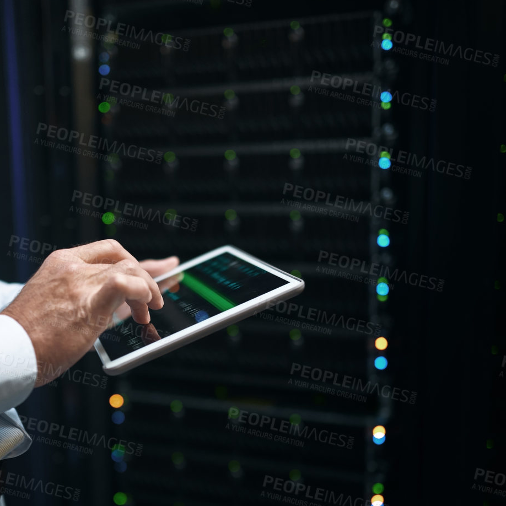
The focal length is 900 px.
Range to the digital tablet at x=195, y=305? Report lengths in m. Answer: 0.931 m, roughly.
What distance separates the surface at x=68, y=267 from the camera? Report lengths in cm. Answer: About 85.7 cm from the camera.
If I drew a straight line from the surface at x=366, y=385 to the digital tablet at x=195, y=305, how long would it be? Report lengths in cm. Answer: About 30.2 cm apart.
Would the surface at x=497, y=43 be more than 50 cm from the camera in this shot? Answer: yes
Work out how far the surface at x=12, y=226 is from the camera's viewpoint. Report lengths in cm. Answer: Around 123.0 cm.
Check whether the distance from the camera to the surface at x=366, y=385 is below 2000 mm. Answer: yes
